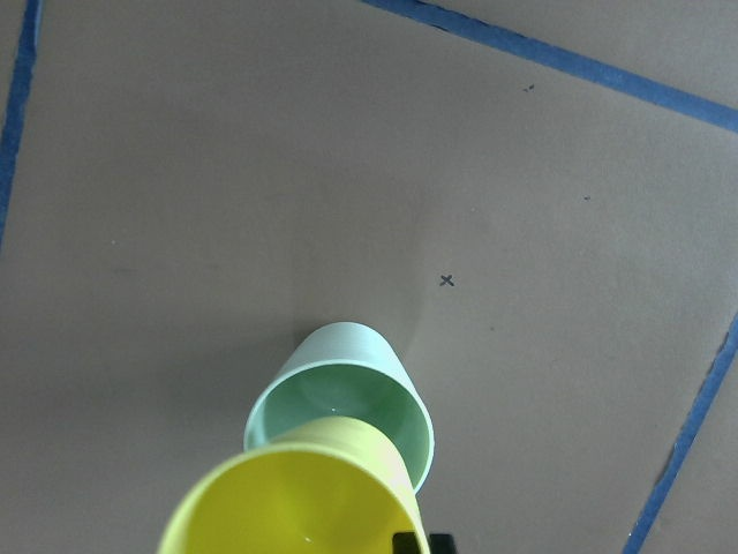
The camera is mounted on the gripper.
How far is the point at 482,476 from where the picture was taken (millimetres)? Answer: 314 mm
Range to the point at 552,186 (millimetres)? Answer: 279 mm
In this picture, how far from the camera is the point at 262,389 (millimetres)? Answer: 299 mm
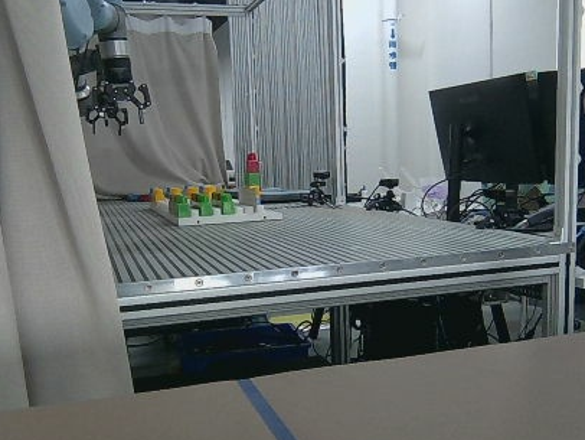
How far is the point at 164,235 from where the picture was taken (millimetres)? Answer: 1644 mm
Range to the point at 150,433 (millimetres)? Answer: 396 mm
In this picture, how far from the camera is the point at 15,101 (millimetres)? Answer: 931 mm
